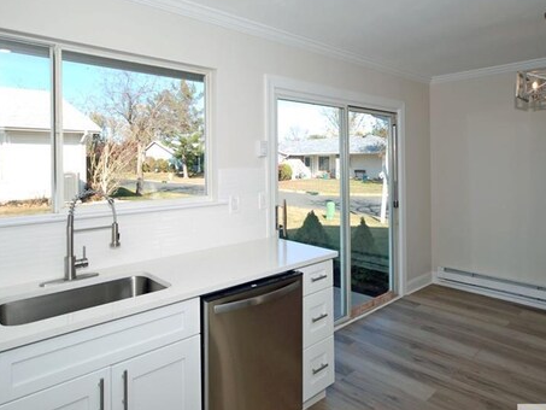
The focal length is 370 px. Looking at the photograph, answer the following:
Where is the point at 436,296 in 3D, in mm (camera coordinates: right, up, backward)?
(1822, -1007, -4074)

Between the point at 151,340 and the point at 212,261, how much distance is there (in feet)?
2.16

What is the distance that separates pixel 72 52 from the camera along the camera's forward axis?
1.99 m

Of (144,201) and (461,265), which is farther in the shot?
(461,265)

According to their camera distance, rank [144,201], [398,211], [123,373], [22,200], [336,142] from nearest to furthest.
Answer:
1. [123,373]
2. [22,200]
3. [144,201]
4. [336,142]
5. [398,211]

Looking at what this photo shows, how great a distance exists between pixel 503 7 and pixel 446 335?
253 centimetres

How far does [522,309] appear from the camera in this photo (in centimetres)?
368

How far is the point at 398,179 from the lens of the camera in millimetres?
3992

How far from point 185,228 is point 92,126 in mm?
784

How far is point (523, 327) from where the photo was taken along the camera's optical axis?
3277mm

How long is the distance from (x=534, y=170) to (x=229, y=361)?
11.8ft

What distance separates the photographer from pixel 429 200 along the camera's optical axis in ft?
14.6

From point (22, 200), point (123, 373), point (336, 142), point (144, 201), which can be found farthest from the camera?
point (336, 142)

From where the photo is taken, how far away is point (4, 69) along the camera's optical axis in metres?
1.83

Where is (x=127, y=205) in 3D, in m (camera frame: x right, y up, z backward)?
(-0.83, 0.00, -2.15)

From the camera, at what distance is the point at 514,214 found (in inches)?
151

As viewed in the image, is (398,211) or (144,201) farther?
(398,211)

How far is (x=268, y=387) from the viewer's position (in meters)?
1.97

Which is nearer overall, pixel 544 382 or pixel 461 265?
pixel 544 382

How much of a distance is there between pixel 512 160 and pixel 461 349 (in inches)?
82.7

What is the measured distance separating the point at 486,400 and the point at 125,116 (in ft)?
9.19

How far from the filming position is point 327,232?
10.9 ft

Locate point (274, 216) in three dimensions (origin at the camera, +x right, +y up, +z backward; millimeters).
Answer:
(13, -85, -2828)
